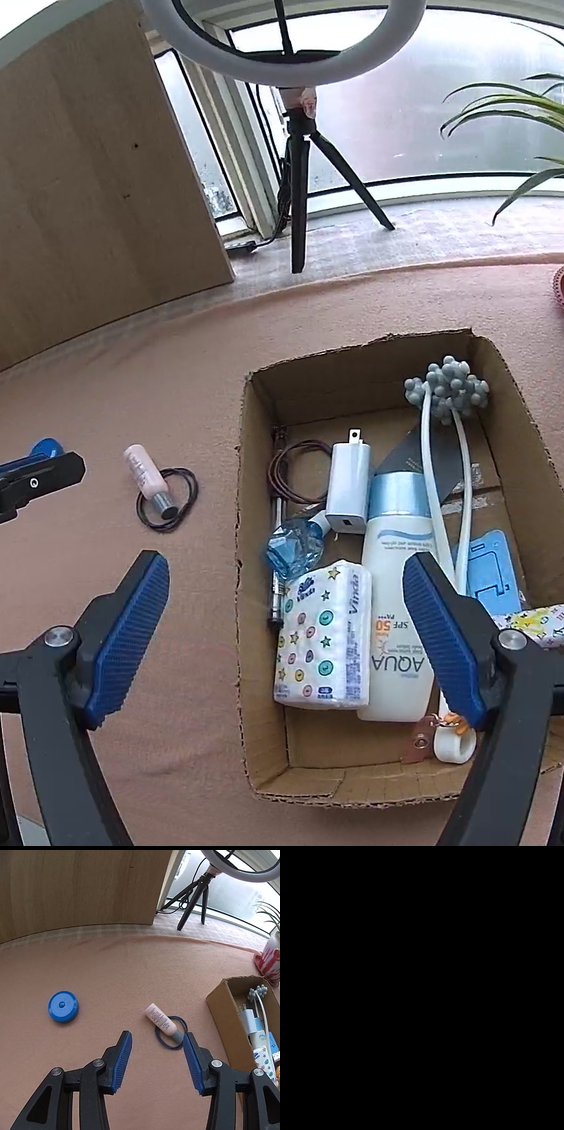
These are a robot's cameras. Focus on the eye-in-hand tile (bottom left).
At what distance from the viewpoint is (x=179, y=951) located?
32.3cm

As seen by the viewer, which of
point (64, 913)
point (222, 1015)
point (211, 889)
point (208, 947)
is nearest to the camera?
point (222, 1015)

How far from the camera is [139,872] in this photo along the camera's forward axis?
0.252m

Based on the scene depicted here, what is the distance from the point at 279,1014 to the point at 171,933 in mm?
344

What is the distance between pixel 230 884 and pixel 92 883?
529mm

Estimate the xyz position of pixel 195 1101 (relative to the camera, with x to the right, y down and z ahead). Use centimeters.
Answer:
(7.7, 16.6, 15.8)

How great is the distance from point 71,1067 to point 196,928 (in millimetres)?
479

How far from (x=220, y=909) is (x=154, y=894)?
0.398 metres

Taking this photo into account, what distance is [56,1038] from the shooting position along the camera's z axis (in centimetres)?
17.9

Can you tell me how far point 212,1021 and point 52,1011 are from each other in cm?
26.8

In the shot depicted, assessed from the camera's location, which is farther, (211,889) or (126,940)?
(211,889)

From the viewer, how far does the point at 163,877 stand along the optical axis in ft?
0.884

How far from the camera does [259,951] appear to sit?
1.471 feet

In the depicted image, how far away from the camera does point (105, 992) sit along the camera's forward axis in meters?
0.234

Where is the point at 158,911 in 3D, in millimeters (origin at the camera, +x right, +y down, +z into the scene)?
(53, -257, 424)

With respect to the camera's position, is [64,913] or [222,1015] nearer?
[222,1015]

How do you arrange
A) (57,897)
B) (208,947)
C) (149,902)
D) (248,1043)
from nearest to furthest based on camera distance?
(248,1043), (57,897), (149,902), (208,947)

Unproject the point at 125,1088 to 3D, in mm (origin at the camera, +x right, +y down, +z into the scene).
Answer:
(-23, 129, 161)

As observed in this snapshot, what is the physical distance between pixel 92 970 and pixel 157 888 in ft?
0.806

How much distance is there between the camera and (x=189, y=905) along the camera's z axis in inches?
13.33

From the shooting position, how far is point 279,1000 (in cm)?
32.0

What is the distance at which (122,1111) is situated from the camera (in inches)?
5.58

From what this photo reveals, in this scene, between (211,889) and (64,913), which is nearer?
(64,913)
